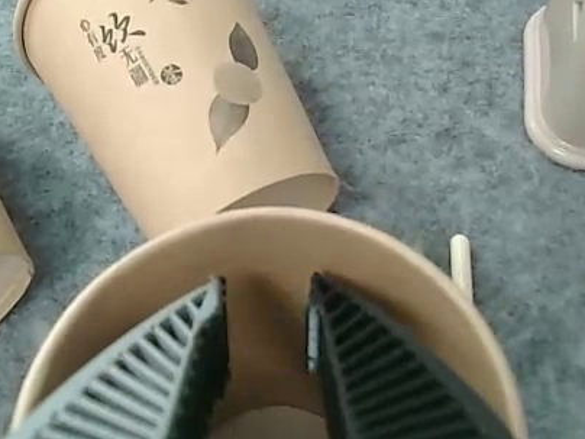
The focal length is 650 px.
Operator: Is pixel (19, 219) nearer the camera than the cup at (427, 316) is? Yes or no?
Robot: No
